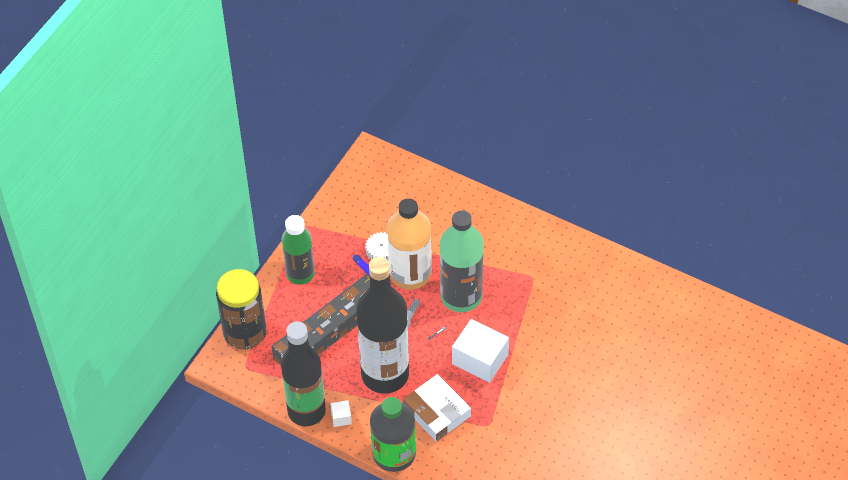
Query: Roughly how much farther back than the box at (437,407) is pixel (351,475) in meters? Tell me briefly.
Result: About 0.67 meters further away.
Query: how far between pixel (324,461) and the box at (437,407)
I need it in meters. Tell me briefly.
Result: About 0.73 meters.
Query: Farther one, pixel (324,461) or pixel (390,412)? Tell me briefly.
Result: pixel (324,461)
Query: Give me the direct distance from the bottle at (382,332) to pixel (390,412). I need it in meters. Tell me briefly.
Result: roughly 0.12 meters
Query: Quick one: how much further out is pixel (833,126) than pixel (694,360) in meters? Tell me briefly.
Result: 1.06 meters, approximately.
